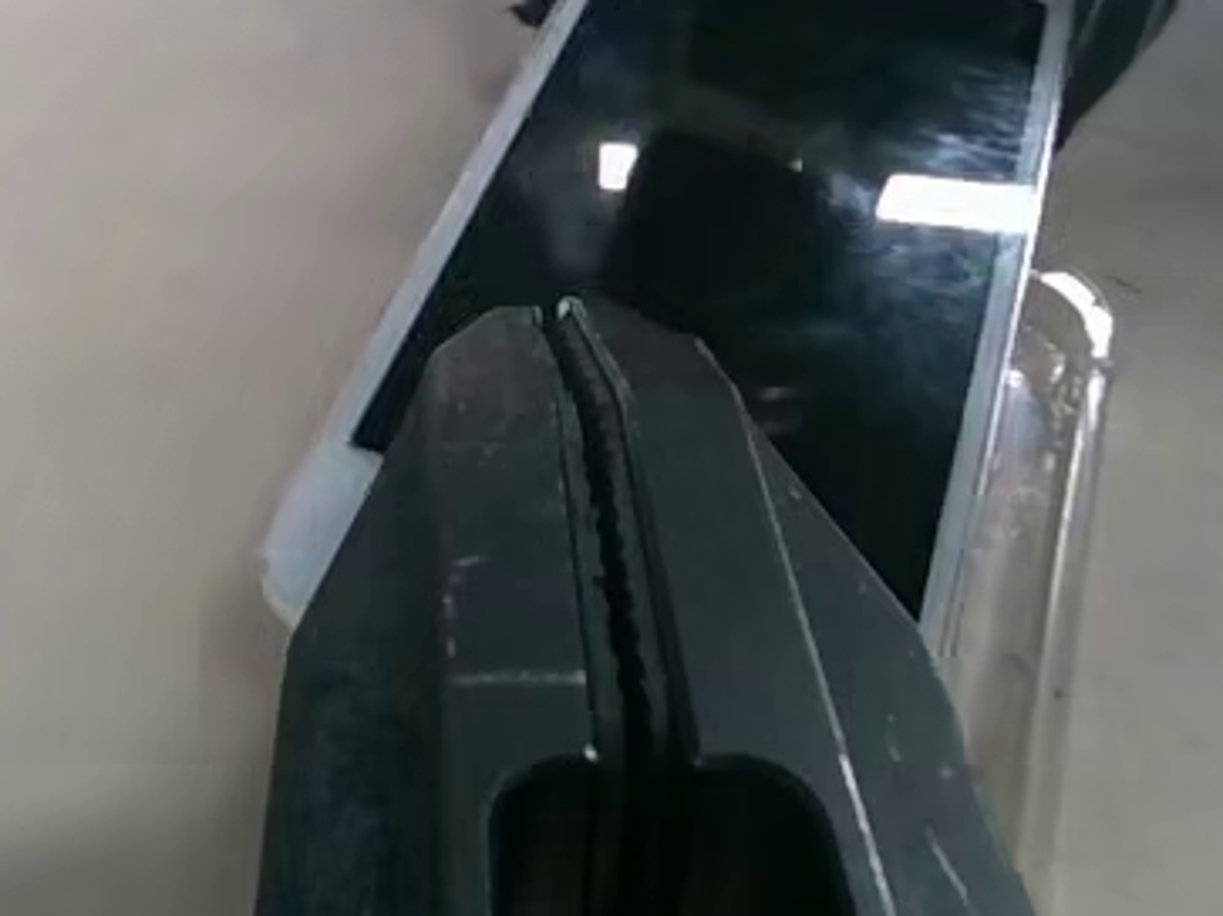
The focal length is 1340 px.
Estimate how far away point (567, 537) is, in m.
0.068
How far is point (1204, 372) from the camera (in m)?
0.139
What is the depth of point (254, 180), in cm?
16.9
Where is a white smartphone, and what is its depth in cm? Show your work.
Position in the image: (773, 129)
Edges: (443, 215), (1010, 332)
Span in the image = √((1010 - 443)² + (332 - 215)²) = 579 px
Real span ≈ 5.7 cm
Depth = focal length × real span / span in the image = 1340 × 5.7 / 579 = 13.2 cm
